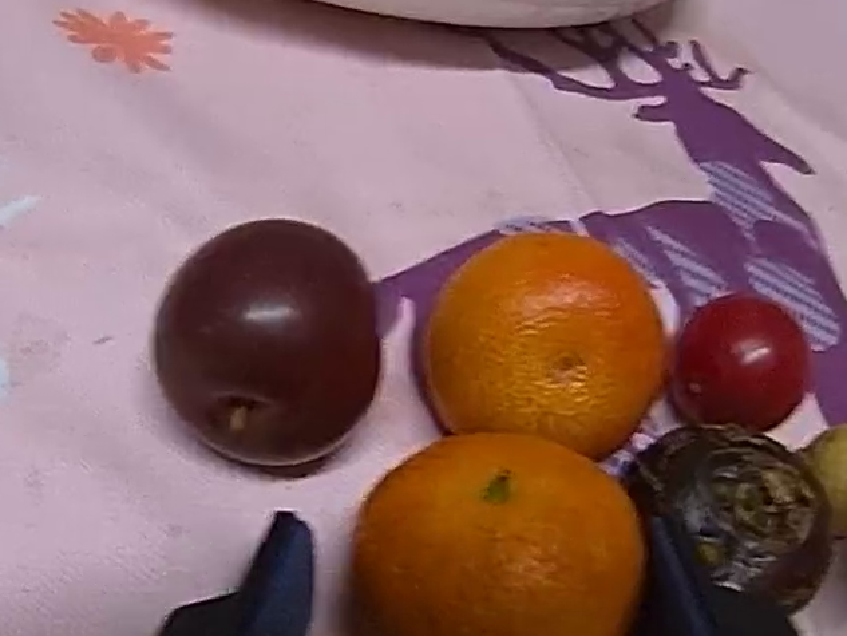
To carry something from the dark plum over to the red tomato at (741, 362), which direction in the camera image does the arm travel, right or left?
Right
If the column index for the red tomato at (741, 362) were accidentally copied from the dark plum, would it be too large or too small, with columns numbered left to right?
Too small
